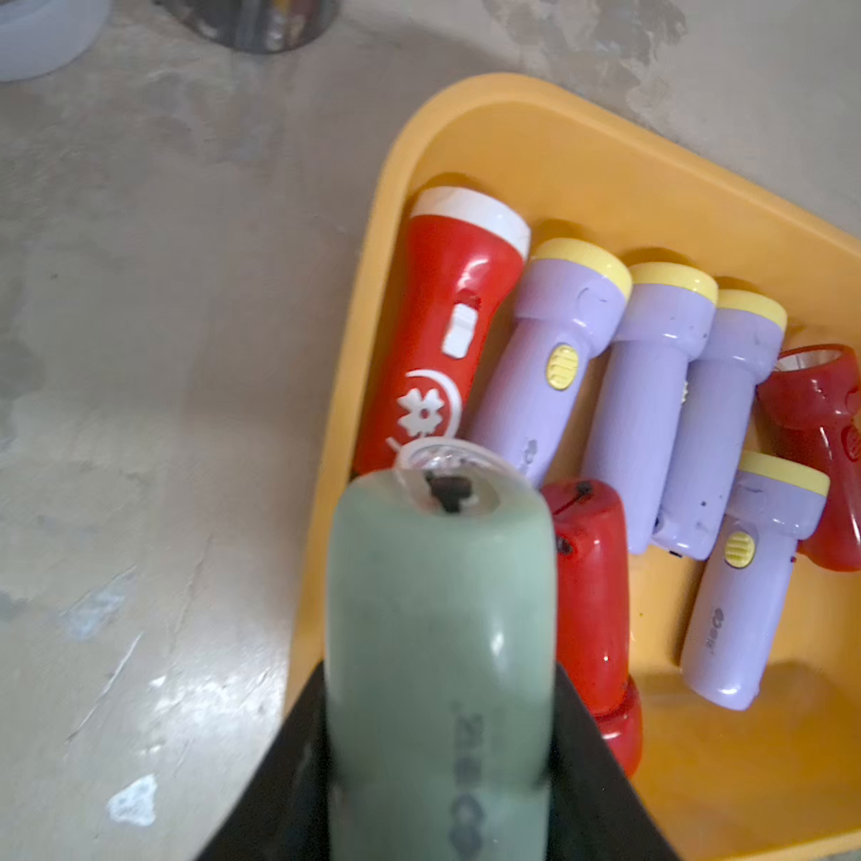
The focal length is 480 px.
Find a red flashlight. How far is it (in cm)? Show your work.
Pixel: (811, 392)
Edge pixels: (803, 347), (835, 570)
Apparent size = sqrt((835 - 803)**2 + (570 - 347)**2) = 225 px
True size ~ 12.7 cm
Depth = focal length * true size / apparent size = 480 * 12.7 / 225 = 27.1 cm
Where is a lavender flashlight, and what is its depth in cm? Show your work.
Pixel: (778, 488)
Edge pixels: (711, 700), (789, 461)
Apparent size = sqrt((789 - 711)**2 + (700 - 461)**2) = 251 px
True size ~ 12.6 cm
Depth = focal length * true size / apparent size = 480 * 12.6 / 251 = 24.1 cm
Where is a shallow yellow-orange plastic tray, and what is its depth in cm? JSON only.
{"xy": [821, 773], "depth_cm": 27.1}
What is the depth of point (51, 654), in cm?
16.7
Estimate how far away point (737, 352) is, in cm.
23.1
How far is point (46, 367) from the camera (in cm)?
16.5
